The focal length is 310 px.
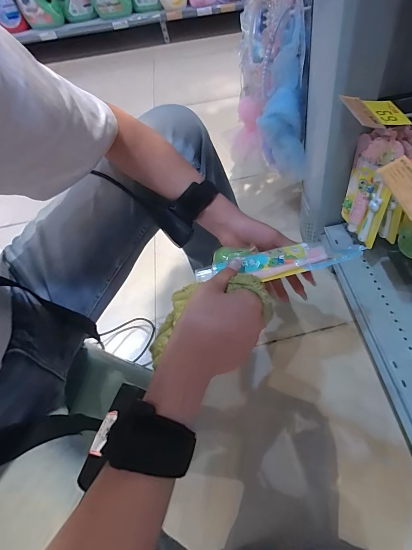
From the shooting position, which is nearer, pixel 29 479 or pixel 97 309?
pixel 29 479

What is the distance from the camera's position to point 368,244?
532 mm

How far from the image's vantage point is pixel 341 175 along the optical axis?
590 millimetres

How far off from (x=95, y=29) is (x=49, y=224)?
2.01m

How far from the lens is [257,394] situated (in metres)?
0.71

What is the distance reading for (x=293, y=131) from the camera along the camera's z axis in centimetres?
60.9

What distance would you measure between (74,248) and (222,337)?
0.28 metres

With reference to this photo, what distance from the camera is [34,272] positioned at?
0.45 meters

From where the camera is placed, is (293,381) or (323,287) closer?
(293,381)

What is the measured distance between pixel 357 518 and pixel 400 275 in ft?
1.40

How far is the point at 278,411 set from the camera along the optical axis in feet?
2.25

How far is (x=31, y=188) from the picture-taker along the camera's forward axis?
37.3 centimetres

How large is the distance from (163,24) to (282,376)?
208.1 cm

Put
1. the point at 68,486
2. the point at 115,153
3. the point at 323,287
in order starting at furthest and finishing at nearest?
the point at 323,287, the point at 115,153, the point at 68,486

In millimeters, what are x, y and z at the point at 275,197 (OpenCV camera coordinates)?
(246, -277, 1009)

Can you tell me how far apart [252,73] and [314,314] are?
0.62 m

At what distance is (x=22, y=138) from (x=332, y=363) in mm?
691

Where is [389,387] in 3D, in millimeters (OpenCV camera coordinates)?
(311, 178, 510)

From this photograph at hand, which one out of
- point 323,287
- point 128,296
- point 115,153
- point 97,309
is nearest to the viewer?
point 115,153

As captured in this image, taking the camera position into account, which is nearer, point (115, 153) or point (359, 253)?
point (115, 153)

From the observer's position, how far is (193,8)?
1648mm

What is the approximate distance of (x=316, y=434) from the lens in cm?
65.2

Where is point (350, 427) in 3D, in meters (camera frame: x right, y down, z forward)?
(0.298, 0.291, 0.641)
